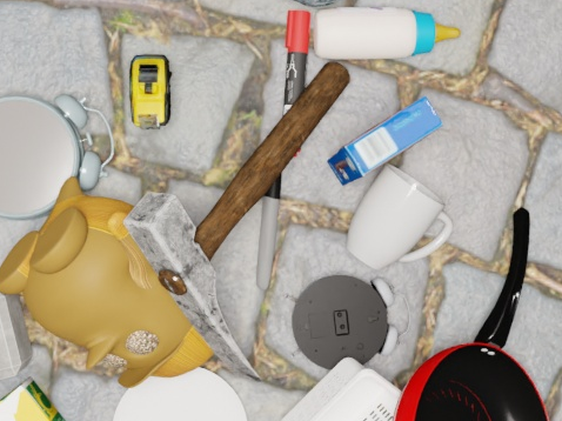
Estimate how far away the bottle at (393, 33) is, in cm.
107.1
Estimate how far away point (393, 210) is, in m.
1.03
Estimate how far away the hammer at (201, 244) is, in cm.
102.8
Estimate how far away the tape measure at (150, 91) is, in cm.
104.6
